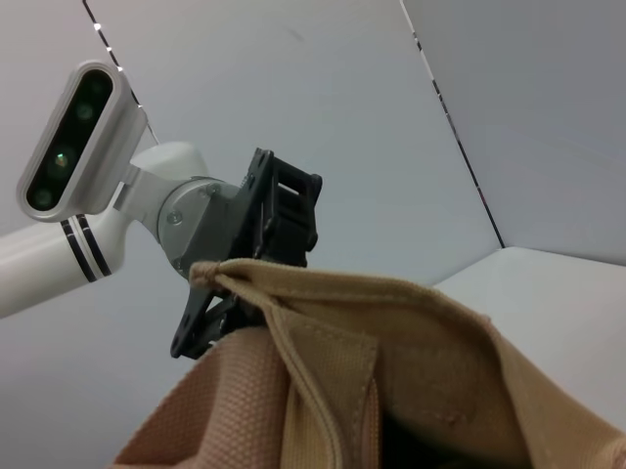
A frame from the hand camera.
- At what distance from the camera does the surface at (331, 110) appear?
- It's roughly 87.5 cm from the lens.
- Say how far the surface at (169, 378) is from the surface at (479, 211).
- Just about 54.4 cm.
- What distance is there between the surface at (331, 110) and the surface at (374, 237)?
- That's roughly 20.5 cm.
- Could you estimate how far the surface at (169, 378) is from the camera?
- It's 85.8 cm away.
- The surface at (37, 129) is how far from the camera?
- The surface at (37, 129) sits about 77.7 cm away.
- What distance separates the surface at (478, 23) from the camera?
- About 75.8 cm.
